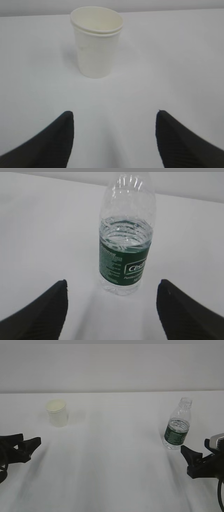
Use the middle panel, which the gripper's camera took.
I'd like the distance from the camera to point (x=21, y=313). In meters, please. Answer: 0.076m.
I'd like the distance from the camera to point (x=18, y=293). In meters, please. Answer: 0.224m.
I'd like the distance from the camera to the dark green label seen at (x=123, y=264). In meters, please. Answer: 0.189m.
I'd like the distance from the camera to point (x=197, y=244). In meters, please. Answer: 0.323m.
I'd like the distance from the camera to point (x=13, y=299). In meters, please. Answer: 0.217m.
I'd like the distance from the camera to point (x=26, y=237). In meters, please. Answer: 0.312m.
